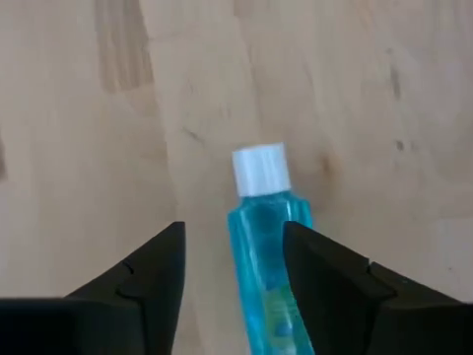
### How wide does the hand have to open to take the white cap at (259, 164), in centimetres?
Probably around 2.1 centimetres.

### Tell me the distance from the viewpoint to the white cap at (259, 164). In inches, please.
I'd estimate 5.2 inches.

